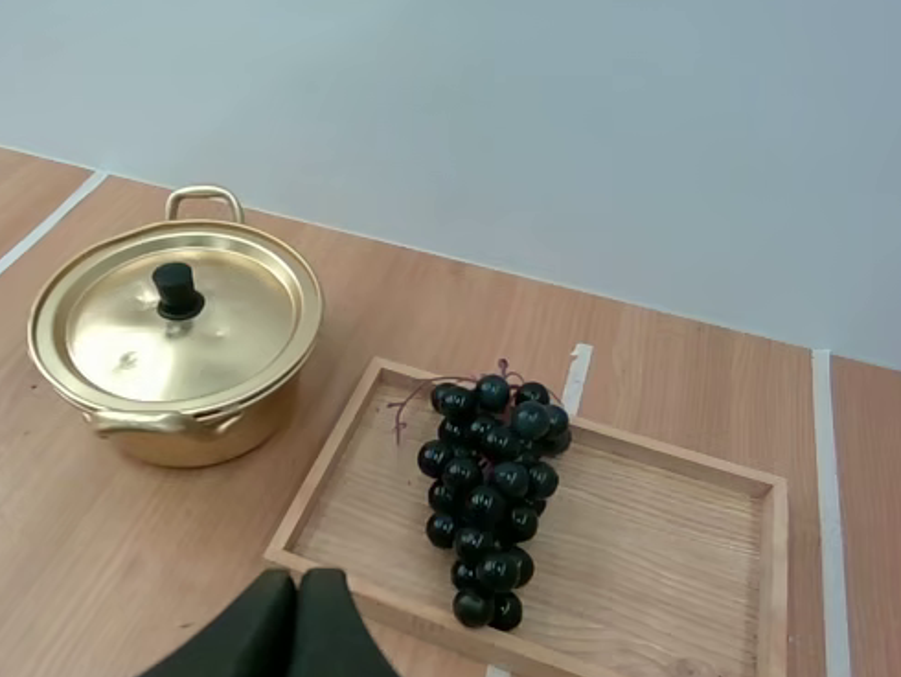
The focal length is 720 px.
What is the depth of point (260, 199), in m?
0.609
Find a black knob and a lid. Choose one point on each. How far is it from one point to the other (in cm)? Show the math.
Black knob: pixel (175, 293), depth ≈ 40.4 cm
Lid: pixel (127, 335), depth ≈ 40.9 cm
Offset across the image ≈ 3.7 cm
Depth offset = 40.9 - 40.4 = 0.5 cm
Straight-line distance = √(offset across the image² + depth offset²) = √(3.7² + 0.5²) = 3.7 cm
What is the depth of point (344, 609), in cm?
10.2
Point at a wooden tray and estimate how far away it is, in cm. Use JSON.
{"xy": [653, 574], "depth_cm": 39.1}
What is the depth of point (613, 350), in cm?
51.5
